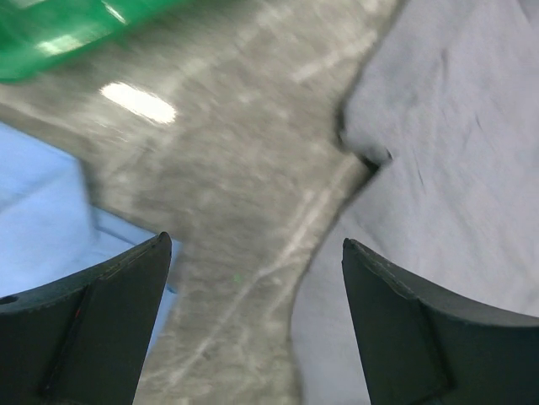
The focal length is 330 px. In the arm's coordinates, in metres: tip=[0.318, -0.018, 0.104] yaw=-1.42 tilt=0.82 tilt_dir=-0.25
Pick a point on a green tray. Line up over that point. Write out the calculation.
Green tray: at (49, 38)
Spot straight below the gripper: (209, 210)
Offset right in the picture ≈ -0.080 m
Offset up in the picture ≈ 0.087 m
Picture right, in the arm's axes = (cos(yaw), sin(yaw)) = (cos(-1.42), sin(-1.42)) = (0.150, -0.989)
Picture up, in the arm's axes = (-sin(yaw), cos(yaw)) = (0.989, 0.150)
Move = offset right · picture right + offset up · picture up = -0.080 · (0.150, -0.989) + 0.087 · (0.989, 0.150) = (0.074, 0.092) m
New position = tip + move = (0.318, -0.018) + (0.074, 0.092) = (0.392, 0.074) m
Distance to move = √(0.074² + 0.092²) = 0.118 m
Lined up already (within 0.02 m)? 0.118 ≥ 0.02, so no
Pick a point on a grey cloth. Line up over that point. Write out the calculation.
Grey cloth: at (444, 99)
Spot straight below the gripper: (209, 210)
Offset right in the picture ≈ 0.210 m
Offset up in the picture ≈ 0.090 m
Picture right, in the arm's axes = (cos(yaw), sin(yaw)) = (cos(-1.42), sin(-1.42)) = (0.150, -0.989)
Picture up, in the arm's axes = (-sin(yaw), cos(yaw)) = (0.989, 0.150)
Move = offset right · picture right + offset up · picture up = 0.210 · (0.150, -0.989) + 0.090 · (0.989, 0.150) = (0.121, -0.194) m
New position = tip + move = (0.318, -0.018) + (0.121, -0.194) = (0.439, -0.212) m
Distance to move = √(0.121² + (-0.194)²) = 0.229 m
Lined up already (within 0.02 m)? 0.229 ≥ 0.02, so no
